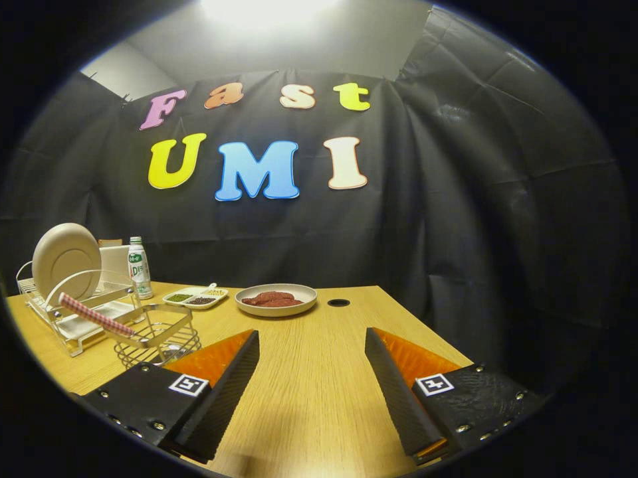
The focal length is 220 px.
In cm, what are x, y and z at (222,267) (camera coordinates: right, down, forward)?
(-39.3, 12.9, 81.7)

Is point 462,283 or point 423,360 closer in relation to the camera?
point 423,360

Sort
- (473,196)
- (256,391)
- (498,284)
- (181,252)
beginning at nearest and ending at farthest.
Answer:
(256,391), (498,284), (473,196), (181,252)

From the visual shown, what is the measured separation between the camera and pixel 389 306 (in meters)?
0.446

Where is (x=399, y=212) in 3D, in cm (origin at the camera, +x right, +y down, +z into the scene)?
(33.4, -12.7, 85.4)

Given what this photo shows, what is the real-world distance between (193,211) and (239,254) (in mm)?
299

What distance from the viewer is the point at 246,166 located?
85.1cm

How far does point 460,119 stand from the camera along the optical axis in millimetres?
566

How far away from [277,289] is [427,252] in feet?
2.000

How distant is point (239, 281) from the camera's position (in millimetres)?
825

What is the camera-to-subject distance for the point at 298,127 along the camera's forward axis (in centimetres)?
89.1

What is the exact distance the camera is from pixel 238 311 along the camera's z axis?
0.442 metres

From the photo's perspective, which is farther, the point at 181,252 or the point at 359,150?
the point at 359,150

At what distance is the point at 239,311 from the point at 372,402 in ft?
1.218

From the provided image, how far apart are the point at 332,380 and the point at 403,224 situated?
778mm

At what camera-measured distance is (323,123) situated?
0.909 m

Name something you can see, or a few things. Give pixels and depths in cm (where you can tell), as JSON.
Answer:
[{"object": "wire basket", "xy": [151, 352]}, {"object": "wooden table", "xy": [311, 398], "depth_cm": 15.9}, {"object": "green-labelled bottle", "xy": [137, 266], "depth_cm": 44.4}, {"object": "white dish rack", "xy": [60, 327]}, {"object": "beige plate", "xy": [65, 259]}, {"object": "spoon", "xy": [96, 315]}]

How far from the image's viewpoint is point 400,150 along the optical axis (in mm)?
881
